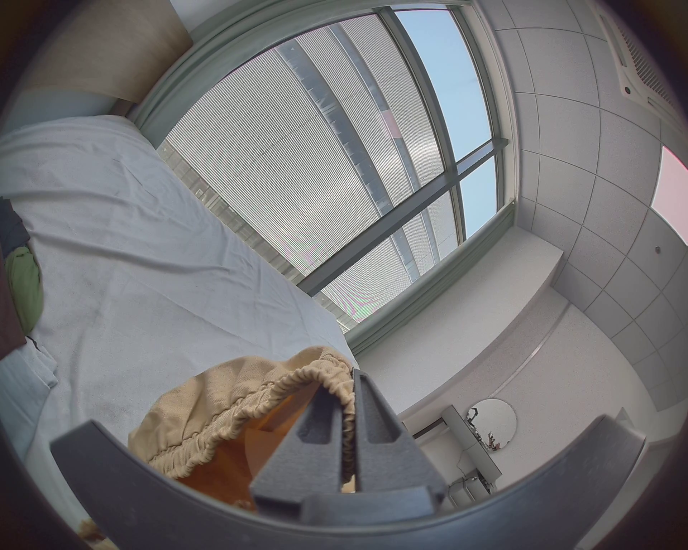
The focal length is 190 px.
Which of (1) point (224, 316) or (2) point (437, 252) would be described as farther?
(2) point (437, 252)

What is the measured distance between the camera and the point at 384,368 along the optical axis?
179.8 cm

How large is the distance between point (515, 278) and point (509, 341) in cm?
87.5

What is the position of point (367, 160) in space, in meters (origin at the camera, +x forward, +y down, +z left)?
(1.147, -0.790, -0.161)

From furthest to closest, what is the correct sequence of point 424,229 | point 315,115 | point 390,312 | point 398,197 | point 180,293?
1. point 390,312
2. point 424,229
3. point 398,197
4. point 315,115
5. point 180,293

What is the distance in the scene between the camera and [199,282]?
0.47 m

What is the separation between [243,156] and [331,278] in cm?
100.7

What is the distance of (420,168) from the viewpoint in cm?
133.0

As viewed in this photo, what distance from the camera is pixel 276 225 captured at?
45.31 inches

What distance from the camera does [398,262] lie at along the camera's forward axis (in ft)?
5.49

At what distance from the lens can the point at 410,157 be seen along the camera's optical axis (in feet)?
4.08

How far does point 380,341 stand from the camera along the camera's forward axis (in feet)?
6.38

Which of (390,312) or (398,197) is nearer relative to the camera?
(398,197)

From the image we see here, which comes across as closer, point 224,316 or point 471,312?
point 224,316

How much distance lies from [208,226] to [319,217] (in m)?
0.72

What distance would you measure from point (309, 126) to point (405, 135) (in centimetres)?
72.3

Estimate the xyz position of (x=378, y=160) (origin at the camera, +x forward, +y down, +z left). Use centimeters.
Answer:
(117.5, -81.7, -24.7)

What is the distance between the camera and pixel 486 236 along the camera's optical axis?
5.821 ft

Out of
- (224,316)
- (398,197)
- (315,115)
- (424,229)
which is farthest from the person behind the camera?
(424,229)

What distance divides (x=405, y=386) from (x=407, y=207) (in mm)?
1650

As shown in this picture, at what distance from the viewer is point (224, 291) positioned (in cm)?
56.6

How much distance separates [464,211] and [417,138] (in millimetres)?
967

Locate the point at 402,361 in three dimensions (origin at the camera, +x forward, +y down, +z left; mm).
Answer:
(1764, 881, -607)
